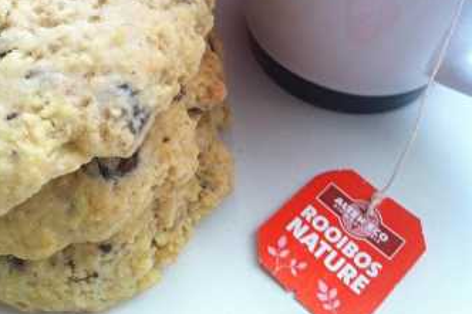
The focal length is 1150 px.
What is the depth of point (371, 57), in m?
0.220
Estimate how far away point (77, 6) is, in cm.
19.2
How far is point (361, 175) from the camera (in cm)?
22.7
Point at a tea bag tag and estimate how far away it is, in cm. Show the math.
Pixel: (340, 247)
Edge pixels: (258, 246), (425, 249)
Size in pixels = √((425 - 258)² + (249 - 246)²) = 167 px
True size ≈ 3.1 cm
Depth = focal length × true size / size in pixels = 1150 × 3.1 / 167 = 21.3 cm
